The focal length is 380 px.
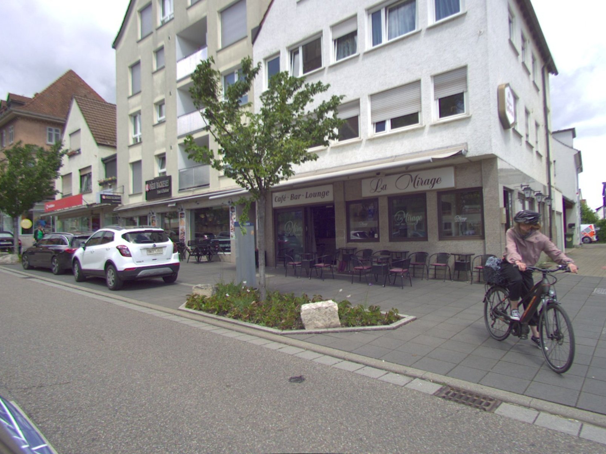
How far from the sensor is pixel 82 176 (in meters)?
26.6

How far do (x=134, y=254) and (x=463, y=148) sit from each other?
8.77 m

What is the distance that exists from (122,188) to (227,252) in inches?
384

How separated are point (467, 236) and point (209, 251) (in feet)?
35.1

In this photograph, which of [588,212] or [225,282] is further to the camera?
[588,212]

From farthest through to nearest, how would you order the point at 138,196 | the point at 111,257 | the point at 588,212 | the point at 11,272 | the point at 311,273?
the point at 588,212 > the point at 138,196 > the point at 11,272 > the point at 311,273 > the point at 111,257

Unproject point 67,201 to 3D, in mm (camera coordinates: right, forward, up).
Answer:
(-15821, 25636, 1651)

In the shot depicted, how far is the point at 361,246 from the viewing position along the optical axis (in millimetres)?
12313

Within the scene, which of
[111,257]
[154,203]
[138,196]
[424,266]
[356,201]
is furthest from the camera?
[138,196]

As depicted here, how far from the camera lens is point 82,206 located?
77.3 ft

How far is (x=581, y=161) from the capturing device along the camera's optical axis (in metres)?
29.4

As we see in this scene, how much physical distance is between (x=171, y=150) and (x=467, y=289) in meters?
15.7

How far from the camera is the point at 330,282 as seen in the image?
9.89 m

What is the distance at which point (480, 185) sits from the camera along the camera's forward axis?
10.00 m

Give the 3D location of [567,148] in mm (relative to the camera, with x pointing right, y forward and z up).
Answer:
(18604, 26230, 5334)

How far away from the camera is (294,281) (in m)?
10.3

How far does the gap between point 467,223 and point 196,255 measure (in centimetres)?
1190

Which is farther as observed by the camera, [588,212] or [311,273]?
[588,212]

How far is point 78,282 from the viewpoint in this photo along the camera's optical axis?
11.1 meters

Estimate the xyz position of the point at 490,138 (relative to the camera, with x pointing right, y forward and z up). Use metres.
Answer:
(4.63, 9.22, 2.11)

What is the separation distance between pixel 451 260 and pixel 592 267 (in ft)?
22.2

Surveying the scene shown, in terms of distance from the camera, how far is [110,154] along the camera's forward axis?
24874 mm

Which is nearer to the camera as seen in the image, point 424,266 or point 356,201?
point 424,266
